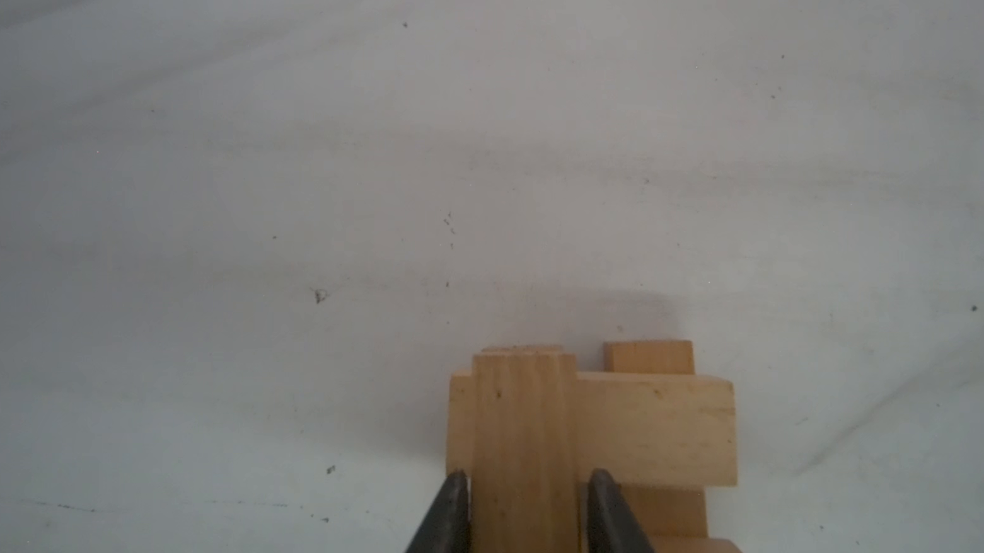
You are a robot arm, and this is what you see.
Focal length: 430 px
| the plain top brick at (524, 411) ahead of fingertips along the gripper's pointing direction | 1cm. |
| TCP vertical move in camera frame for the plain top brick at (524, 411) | Up. |
